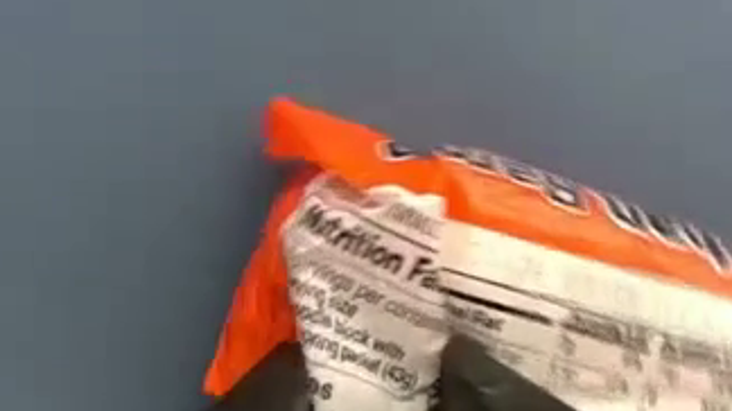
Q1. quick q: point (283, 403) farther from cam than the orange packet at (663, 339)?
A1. no

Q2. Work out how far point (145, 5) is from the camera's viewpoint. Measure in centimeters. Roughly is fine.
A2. 11 centimeters, roughly.

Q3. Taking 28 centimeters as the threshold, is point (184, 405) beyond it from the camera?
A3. no

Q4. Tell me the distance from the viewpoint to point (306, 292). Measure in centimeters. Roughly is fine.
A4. I'd estimate 10 centimeters.

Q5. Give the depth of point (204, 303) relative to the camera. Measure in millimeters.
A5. Close to 122 millimeters.

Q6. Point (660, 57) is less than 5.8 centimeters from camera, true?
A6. no

